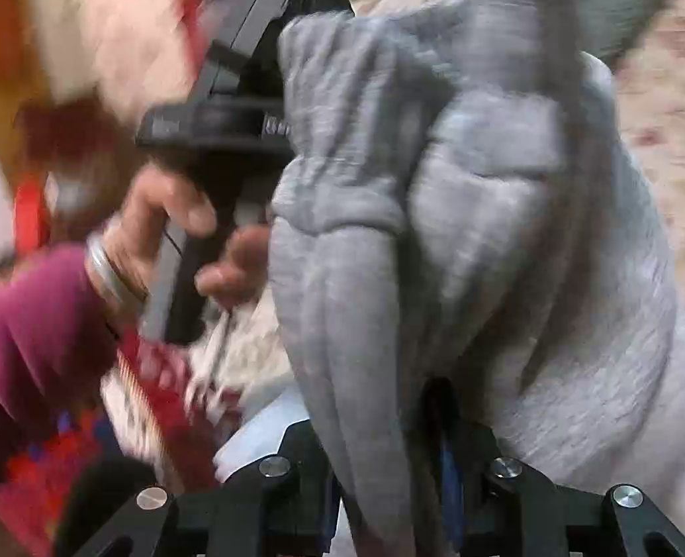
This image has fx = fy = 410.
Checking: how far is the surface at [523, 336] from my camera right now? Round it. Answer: 10 cm
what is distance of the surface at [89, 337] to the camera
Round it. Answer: 22 cm
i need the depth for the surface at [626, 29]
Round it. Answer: 34 cm
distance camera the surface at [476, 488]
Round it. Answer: 7 cm
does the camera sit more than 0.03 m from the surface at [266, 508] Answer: yes
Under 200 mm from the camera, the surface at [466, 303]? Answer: yes
